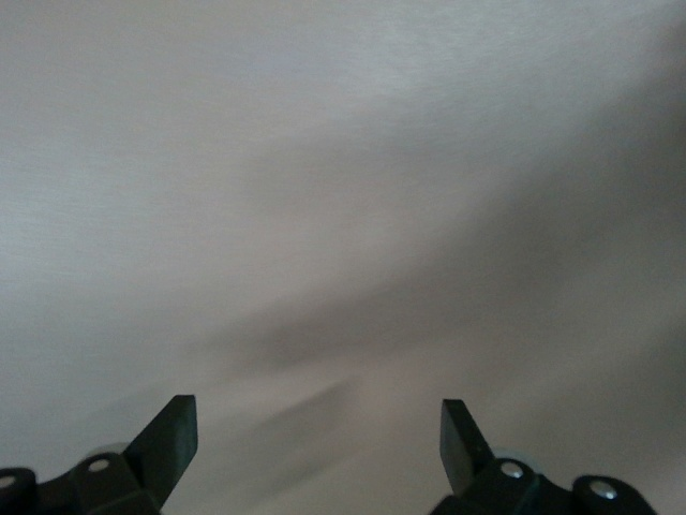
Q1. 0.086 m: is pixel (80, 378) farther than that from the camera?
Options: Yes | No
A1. Yes

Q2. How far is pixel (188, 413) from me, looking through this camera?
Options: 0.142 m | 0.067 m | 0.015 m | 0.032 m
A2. 0.142 m

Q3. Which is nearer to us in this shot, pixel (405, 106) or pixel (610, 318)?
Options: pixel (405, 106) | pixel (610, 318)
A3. pixel (405, 106)

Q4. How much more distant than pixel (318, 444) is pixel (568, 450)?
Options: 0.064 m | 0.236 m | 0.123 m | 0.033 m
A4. 0.033 m

